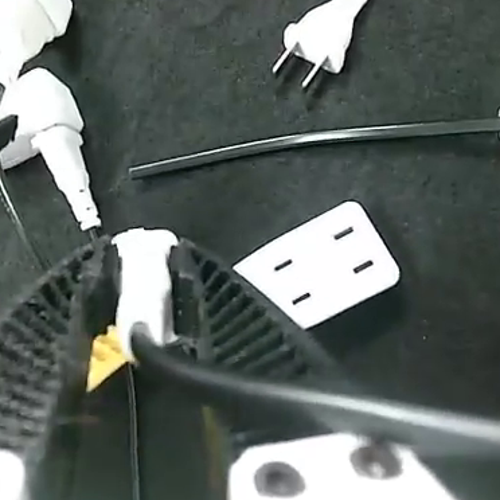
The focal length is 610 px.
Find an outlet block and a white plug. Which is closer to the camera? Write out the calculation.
Outlet block: pixel (321, 257), depth ≈ 19.1 cm
White plug: pixel (143, 297), depth ≈ 12.0 cm
Comparison: 12.0 < 19.1
Closer: white plug
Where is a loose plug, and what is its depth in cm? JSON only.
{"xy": [321, 31], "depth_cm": 21.9}
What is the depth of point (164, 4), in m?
0.250
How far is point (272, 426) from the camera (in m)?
0.085
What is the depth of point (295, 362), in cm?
9.5
